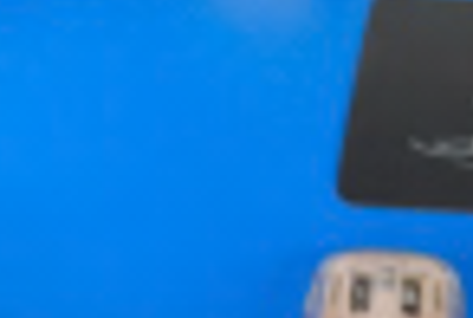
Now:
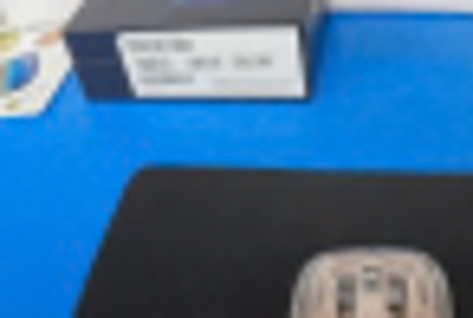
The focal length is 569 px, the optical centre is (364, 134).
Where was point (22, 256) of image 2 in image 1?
[295, 36]
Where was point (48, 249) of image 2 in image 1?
[318, 33]
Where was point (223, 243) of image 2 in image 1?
[455, 28]
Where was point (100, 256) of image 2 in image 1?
[367, 32]
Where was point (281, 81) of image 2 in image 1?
out of view
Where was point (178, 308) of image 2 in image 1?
[437, 54]
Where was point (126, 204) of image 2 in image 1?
[375, 10]
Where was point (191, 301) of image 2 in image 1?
[444, 52]
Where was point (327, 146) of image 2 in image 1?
out of view
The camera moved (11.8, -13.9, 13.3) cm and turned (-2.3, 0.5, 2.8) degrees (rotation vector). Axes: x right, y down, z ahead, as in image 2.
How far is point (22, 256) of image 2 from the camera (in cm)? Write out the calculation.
In image 1: (295, 36)
Lens distortion: too large to triangulate
Depth by eye ≈ 24.3 cm
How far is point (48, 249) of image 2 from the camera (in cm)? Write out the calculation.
In image 1: (318, 33)
Lens distortion: too large to triangulate
Depth by eye ≈ 24.6 cm
